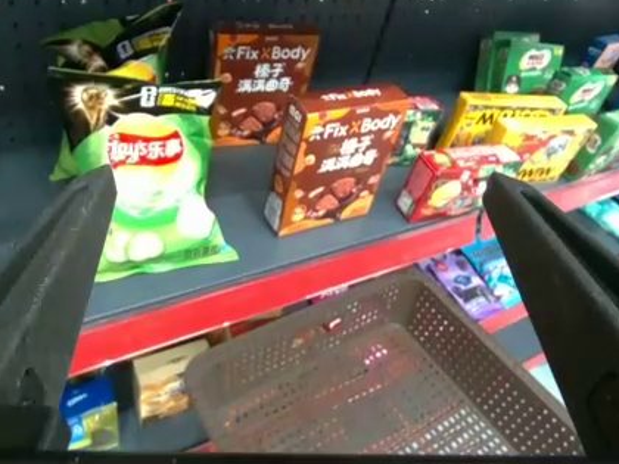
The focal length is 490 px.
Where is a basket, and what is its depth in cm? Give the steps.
Pixel: (375, 374)
Opposite edges: (192, 361), (513, 361)
Span in pixels = 513 − 192 = 321 px
Physical span ≈ 37.8 cm
Depth = focal length × physical span ÷ span in pixels = 490 × 37.8 ÷ 321 = 57.7 cm
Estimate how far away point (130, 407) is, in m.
0.846
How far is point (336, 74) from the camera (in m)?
0.804
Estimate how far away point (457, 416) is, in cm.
60.2
